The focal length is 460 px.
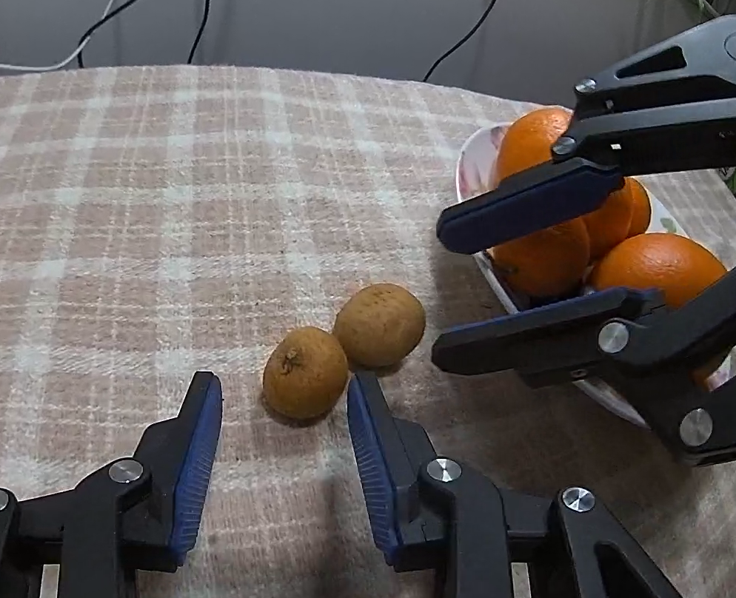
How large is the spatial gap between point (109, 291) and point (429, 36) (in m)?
0.428

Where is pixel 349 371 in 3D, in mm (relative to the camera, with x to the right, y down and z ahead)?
(-6, 25, 154)

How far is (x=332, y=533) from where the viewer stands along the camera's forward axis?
0.394 feet

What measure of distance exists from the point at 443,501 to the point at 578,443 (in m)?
0.114

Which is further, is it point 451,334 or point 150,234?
point 150,234

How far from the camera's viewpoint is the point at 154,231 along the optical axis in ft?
0.533

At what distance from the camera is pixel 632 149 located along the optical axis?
0.357 feet

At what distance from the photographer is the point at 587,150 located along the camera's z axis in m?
0.117

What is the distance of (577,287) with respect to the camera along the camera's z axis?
15.7 cm

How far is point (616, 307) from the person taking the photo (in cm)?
9.1

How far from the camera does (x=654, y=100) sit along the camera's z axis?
10.9cm

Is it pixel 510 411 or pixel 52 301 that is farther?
pixel 510 411

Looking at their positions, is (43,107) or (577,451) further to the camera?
(43,107)

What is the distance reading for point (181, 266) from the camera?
15.7 centimetres

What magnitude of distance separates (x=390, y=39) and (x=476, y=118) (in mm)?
196

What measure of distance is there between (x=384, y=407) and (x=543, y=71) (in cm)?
55.1

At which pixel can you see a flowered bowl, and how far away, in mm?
[472, 161], 197 mm

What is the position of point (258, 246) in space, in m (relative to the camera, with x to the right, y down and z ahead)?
(-0.043, -0.020, 0.174)
